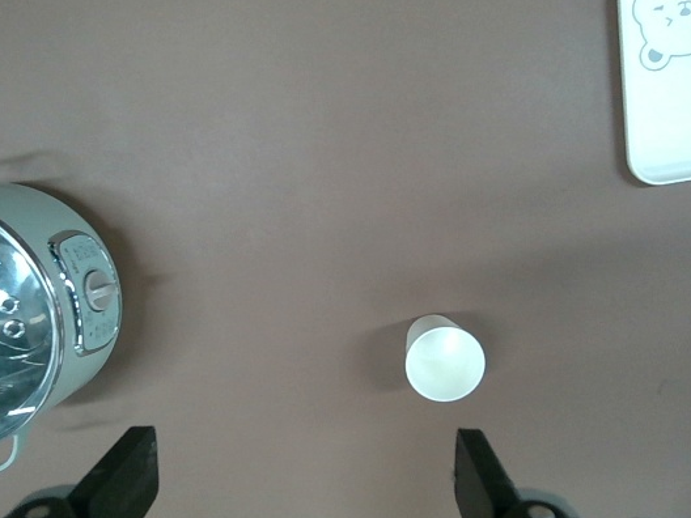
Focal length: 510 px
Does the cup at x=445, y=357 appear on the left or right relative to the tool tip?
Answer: right
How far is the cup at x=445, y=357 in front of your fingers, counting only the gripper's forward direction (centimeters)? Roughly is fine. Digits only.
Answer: 32
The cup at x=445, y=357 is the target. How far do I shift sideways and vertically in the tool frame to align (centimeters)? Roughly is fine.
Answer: 11 to the right; 6 down
